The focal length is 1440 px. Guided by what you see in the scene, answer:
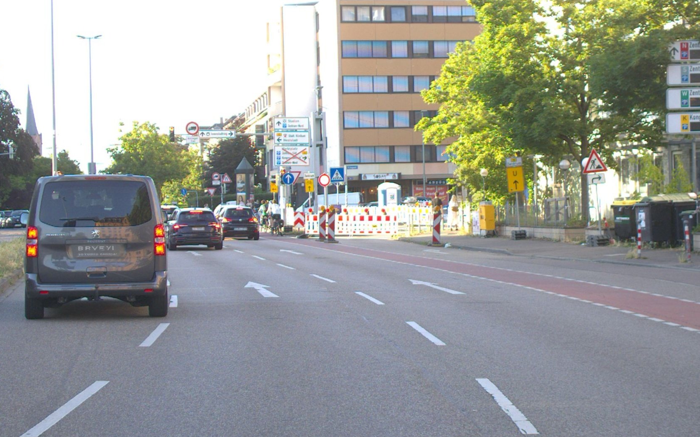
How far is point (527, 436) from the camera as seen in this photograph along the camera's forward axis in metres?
9.12

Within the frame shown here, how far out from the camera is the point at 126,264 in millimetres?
17949

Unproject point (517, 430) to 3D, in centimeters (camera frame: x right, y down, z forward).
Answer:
(111, 140, 951)

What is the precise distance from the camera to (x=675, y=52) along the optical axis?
3376 centimetres

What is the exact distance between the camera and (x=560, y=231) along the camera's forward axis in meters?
49.8

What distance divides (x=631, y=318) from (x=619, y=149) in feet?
116

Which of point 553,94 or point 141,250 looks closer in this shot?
point 141,250

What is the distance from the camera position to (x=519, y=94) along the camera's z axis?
48.5 m

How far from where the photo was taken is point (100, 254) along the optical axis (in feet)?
58.7

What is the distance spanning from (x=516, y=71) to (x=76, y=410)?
40.0m

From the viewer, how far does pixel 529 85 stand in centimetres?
4826

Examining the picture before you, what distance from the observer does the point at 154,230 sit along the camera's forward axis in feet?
59.3

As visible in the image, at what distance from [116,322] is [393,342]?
4.15 metres

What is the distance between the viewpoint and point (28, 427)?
963 cm

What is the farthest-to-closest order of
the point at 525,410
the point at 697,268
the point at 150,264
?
the point at 697,268 → the point at 150,264 → the point at 525,410

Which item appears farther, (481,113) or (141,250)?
(481,113)

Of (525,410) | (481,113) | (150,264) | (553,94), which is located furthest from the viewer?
(481,113)

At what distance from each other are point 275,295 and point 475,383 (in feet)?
38.1

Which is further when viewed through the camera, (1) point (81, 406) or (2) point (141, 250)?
(2) point (141, 250)

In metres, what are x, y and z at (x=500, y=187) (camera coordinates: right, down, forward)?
(6.57, -1.37, 62.81)

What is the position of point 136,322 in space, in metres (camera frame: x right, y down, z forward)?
(-2.66, 1.29, 17.91)

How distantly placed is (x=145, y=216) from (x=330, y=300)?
4.75 meters

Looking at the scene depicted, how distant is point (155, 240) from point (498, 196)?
153 feet
